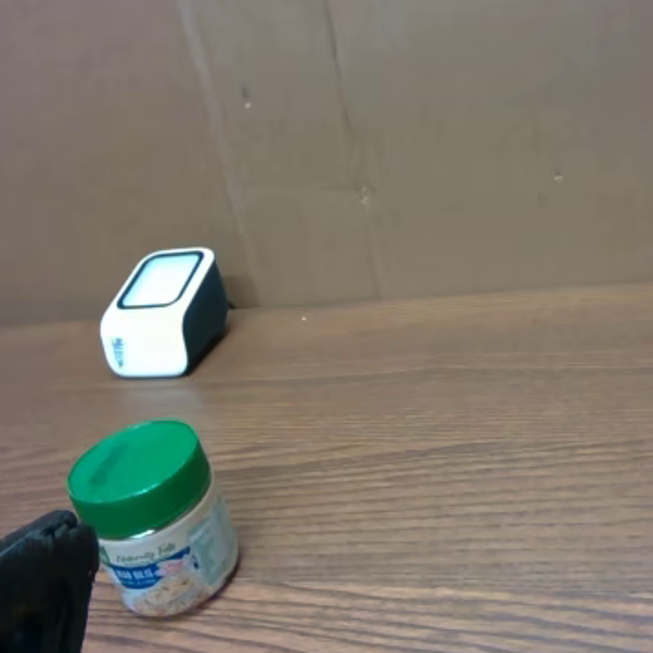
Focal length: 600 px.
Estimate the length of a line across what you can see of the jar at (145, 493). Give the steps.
True size ≈ 9.9 cm
Edge pixels: (117, 434), (199, 602)
Size in pixels = √((199 − 117)² + (602 − 434)²) = 187 px
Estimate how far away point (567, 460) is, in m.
0.378
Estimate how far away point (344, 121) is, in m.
0.582
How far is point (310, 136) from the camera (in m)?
0.595
